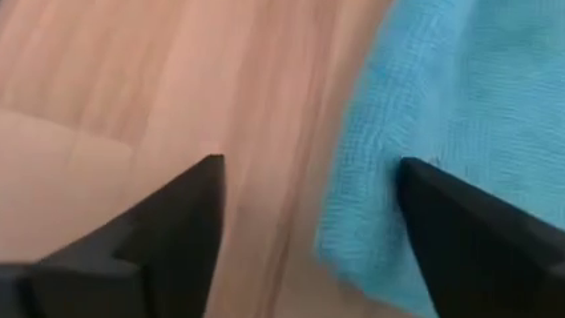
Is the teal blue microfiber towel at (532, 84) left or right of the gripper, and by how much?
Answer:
Roughly 6.9 cm to the right.
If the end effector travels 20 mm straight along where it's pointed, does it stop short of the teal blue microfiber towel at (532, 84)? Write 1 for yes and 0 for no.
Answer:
1
